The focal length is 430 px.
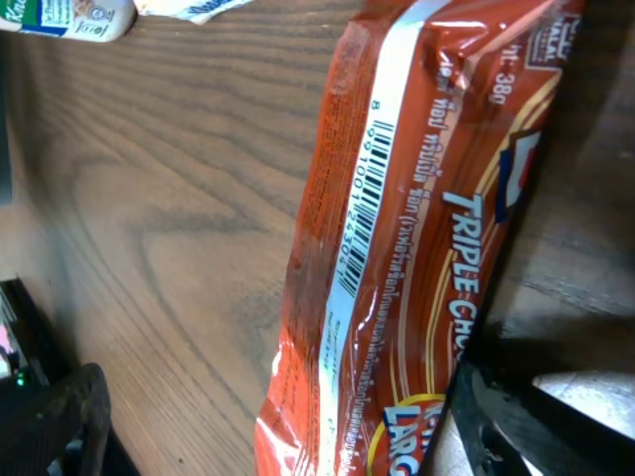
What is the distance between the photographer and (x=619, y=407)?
0.250 feet

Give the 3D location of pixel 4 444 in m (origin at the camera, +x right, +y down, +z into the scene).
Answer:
(-0.046, 0.031, 0.059)

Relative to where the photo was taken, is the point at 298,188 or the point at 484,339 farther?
the point at 298,188

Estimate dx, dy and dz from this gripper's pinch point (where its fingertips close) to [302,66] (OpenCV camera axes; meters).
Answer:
(0.005, -0.080, 0.019)

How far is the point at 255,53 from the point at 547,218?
3.58 inches

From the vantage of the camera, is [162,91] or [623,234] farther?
[162,91]

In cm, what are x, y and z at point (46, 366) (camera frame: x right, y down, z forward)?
(-23.1, 11.0, 34.6)

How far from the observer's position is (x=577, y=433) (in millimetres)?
65

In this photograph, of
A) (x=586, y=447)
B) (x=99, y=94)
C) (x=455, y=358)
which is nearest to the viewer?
(x=586, y=447)

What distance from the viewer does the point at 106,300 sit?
256 millimetres

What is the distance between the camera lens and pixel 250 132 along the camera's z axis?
0.133m

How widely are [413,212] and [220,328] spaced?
113mm

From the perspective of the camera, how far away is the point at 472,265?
77 mm

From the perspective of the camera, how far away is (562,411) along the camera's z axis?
0.071 meters

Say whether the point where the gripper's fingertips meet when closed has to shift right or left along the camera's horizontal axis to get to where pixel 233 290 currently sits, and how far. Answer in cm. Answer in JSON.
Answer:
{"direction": "left", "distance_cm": 2.2}

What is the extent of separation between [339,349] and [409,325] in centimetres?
1.5

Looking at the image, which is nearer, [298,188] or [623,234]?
[623,234]

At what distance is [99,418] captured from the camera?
0.082m

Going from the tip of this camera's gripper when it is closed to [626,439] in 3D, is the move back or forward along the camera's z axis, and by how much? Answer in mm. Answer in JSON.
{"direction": "back", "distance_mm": 31}

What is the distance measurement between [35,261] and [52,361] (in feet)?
0.328

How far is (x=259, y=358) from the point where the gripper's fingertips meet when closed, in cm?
5.6

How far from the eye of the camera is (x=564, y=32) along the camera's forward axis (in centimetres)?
6.6

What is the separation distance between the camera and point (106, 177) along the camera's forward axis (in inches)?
8.84

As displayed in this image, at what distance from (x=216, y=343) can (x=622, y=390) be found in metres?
0.131

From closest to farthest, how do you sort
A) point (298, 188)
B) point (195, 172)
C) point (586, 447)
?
1. point (586, 447)
2. point (298, 188)
3. point (195, 172)

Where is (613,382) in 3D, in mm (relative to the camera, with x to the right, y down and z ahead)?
(50, 24, 77)

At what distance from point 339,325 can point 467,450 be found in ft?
0.129
